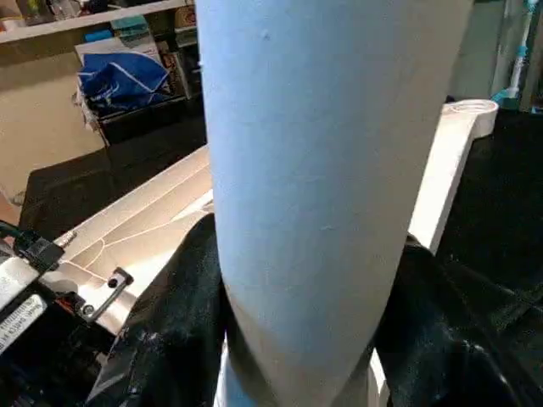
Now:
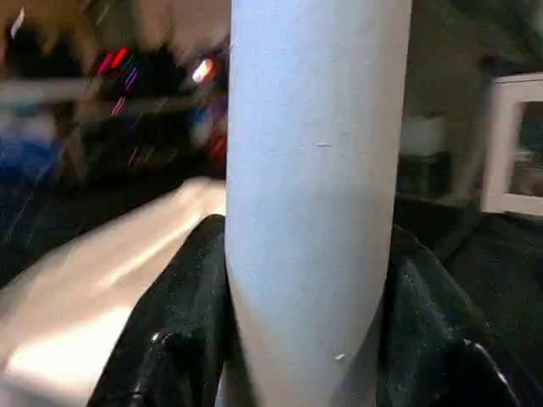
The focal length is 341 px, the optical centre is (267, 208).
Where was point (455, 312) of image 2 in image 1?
on the gripper
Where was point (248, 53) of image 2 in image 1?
moved
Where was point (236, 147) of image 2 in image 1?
moved
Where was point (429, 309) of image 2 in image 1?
on the gripper
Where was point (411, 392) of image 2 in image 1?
on the gripper
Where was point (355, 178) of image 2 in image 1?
moved
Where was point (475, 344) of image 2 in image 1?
on the gripper
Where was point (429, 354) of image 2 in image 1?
on the gripper
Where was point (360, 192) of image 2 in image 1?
moved
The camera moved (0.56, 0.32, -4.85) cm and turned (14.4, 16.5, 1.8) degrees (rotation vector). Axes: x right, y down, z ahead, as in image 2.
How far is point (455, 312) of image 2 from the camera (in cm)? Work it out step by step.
Match in image 1: it moves with the camera, so can't triangulate
Depth by eye ≈ 6.4 cm
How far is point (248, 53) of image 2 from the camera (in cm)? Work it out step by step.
Match in image 1: it moved, so can't triangulate
Depth by eye ≈ 7.5 cm
